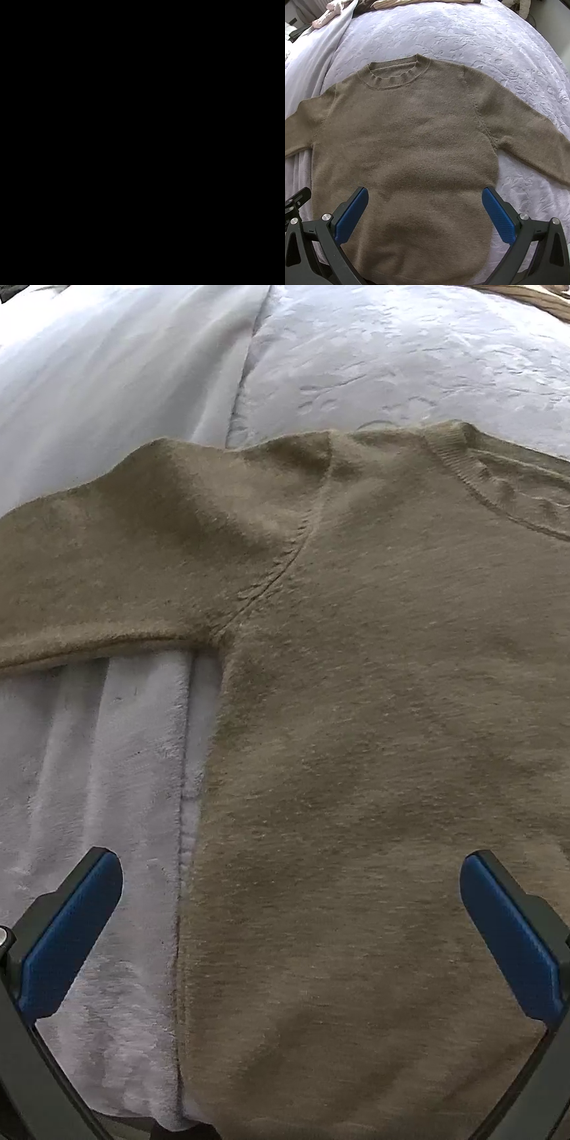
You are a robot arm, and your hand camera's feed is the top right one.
How far away does the spot at pixel (453, 164) sit from the point where this was shot? Answer: About 21.7 cm
Which is at less depth: the spot at pixel (390, 198) or the spot at pixel (514, 76)? Answer: The spot at pixel (390, 198)
So how far away from us is the spot at pixel (360, 88) in this picture? Answer: About 27.1 cm
Give the 3D distance separating the spot at pixel (390, 198) and the spot at pixel (333, 173). Answer: About 13.8 cm
I wonder if the spot at pixel (333, 173) is further away from the camera than the spot at pixel (429, 222). Reply YES or NO. Answer: YES
At what distance from the camera does the spot at pixel (437, 138) appear? Answer: About 23.1 cm
How distant is the spot at pixel (360, 88) from the spot at pixel (453, 164)? Answer: About 26.4 cm
So how far is the spot at pixel (429, 222) from the spot at pixel (514, 76)? Answer: About 36.3 cm
